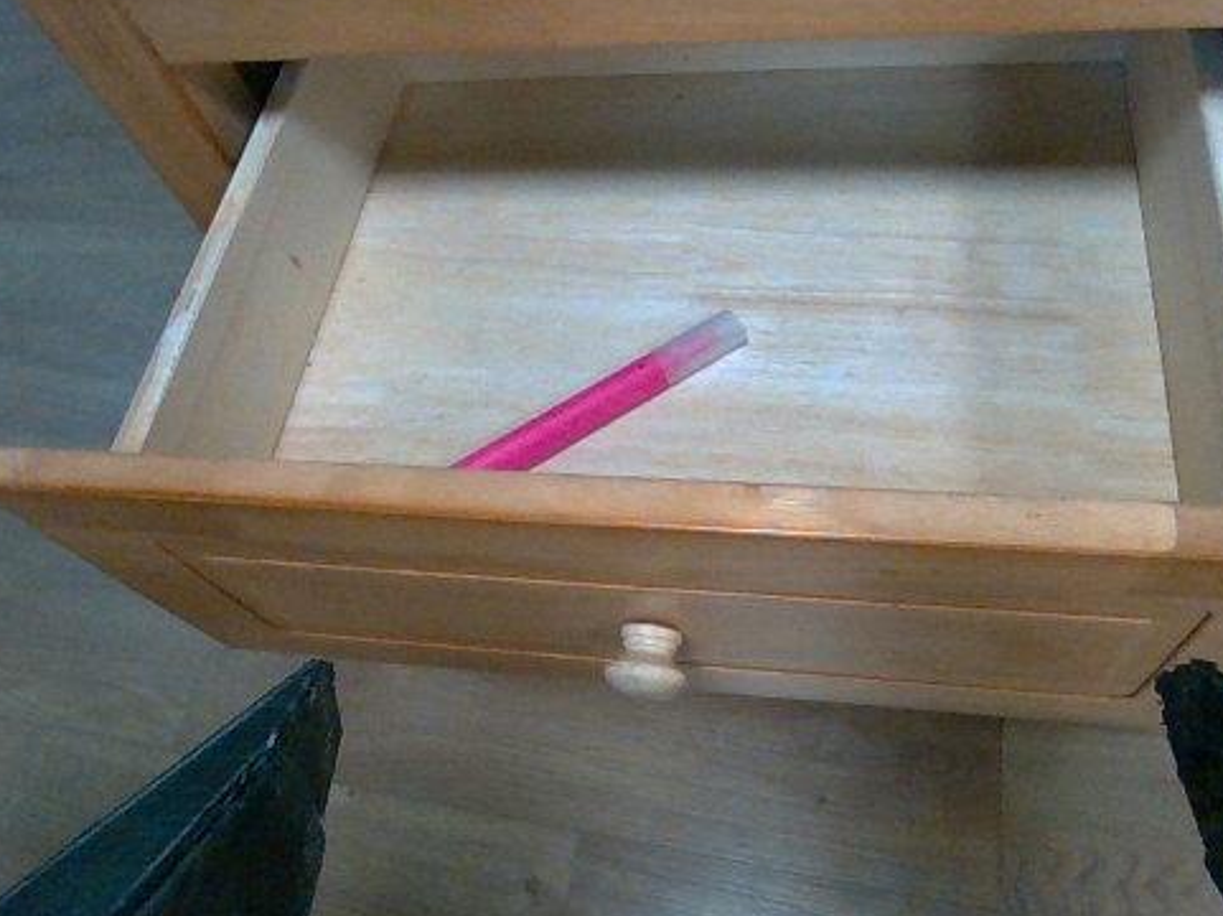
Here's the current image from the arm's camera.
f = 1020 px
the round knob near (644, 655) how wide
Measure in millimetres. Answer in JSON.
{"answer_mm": 20}
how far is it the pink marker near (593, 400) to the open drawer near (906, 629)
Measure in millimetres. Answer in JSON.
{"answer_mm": 151}
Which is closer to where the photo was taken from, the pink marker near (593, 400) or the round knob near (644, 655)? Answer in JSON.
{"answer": "round knob"}
